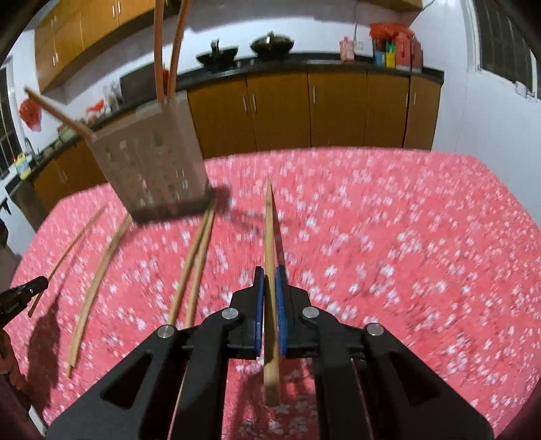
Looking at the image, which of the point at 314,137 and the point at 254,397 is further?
the point at 314,137

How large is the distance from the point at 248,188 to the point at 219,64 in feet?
4.376

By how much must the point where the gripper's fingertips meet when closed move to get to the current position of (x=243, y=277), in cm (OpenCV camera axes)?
(-2.5, 1.5, 5.4)

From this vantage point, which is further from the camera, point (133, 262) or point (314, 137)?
point (314, 137)

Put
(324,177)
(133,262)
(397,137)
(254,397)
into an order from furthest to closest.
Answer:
(397,137) → (324,177) → (133,262) → (254,397)

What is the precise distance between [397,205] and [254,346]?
245 millimetres

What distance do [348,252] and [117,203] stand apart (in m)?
0.381

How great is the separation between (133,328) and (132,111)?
1.462 metres

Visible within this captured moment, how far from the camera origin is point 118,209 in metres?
0.295

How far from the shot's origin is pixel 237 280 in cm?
18.1

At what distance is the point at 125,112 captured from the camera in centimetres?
103.4

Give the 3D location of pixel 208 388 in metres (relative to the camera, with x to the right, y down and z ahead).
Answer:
(-0.016, 0.045, 0.040)

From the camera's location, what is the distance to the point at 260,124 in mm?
1243

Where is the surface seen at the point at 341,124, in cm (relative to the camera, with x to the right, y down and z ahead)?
(48.8, -65.2, 126.2)

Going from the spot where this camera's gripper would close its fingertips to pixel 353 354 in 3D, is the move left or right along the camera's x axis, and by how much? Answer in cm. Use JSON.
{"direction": "right", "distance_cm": 2.8}

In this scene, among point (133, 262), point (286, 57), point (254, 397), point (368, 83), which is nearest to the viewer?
point (254, 397)

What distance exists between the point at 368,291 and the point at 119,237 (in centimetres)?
31.3

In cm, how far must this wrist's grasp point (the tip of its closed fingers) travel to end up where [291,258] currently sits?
6.7

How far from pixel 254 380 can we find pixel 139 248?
20.1cm

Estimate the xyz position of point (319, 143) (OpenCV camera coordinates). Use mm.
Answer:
(341, -531, 1363)

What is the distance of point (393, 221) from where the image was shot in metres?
0.211

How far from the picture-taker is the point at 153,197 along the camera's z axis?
23.5 centimetres

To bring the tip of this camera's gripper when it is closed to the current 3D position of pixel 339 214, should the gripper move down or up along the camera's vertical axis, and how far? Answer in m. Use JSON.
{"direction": "up", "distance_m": 0.043}

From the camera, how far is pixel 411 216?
0.697 feet

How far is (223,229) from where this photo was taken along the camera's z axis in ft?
0.762

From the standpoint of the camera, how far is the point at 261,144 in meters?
1.343
